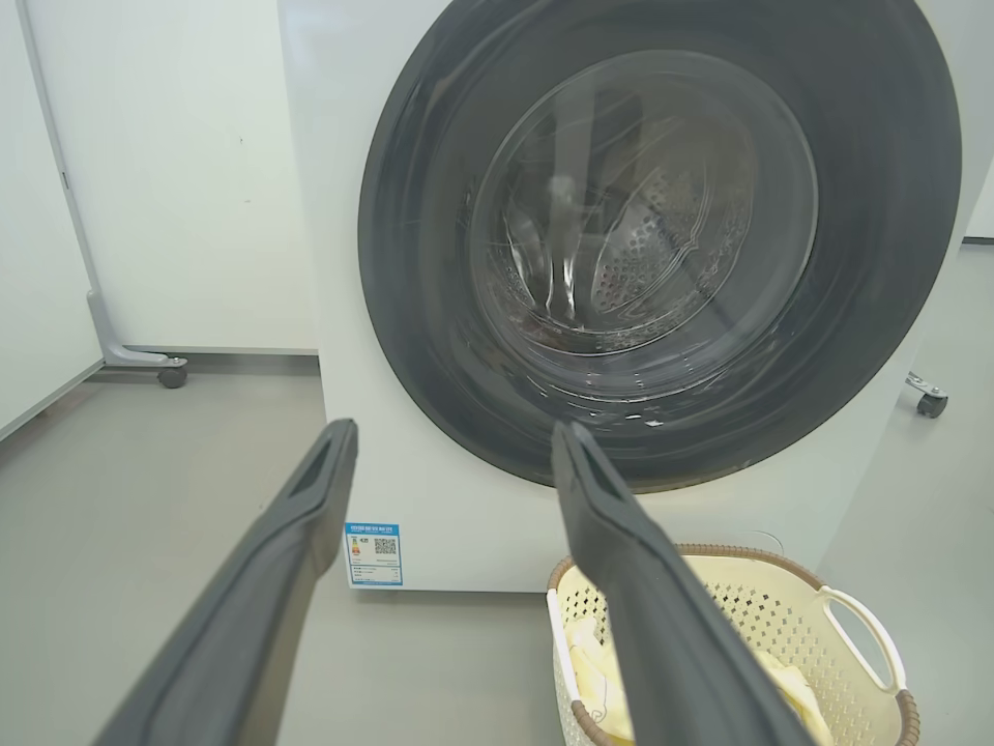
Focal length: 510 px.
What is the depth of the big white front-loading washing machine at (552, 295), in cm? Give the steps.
Real span: about 51.9 cm
Endpoints: (318, 295), (927, 295)
Span in pixels = 927 - 318 = 609 px
Distance = focal length * real span / span in pixels = 510 * 51.9 / 609 = 43.5 cm
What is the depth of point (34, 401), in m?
0.973
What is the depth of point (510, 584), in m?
0.631
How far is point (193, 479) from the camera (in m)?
0.879
